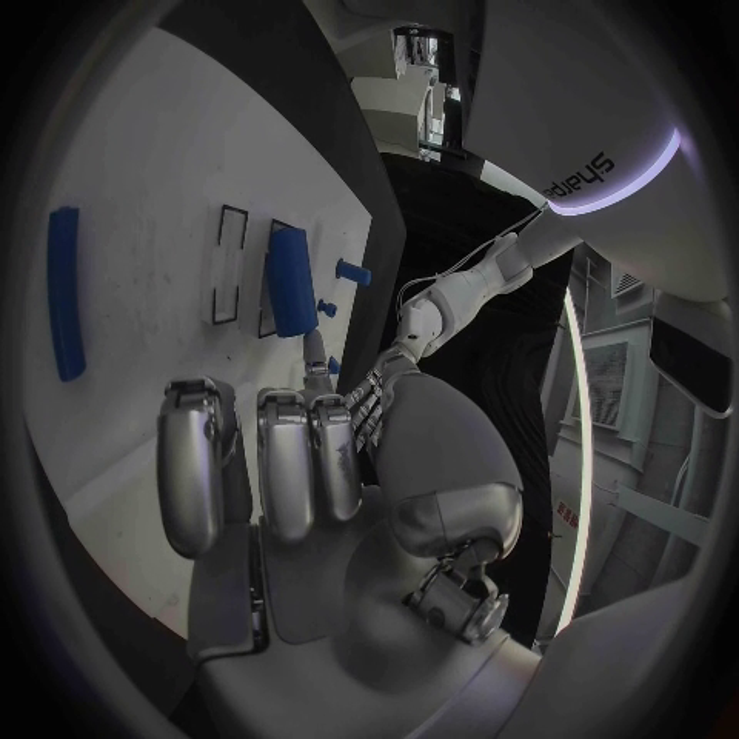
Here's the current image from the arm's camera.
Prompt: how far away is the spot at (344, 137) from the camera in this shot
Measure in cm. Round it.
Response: 17 cm.

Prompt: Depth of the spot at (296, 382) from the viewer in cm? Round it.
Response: 24 cm.

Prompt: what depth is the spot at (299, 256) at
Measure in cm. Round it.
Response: 13 cm.

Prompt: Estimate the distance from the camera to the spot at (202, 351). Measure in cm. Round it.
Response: 11 cm.

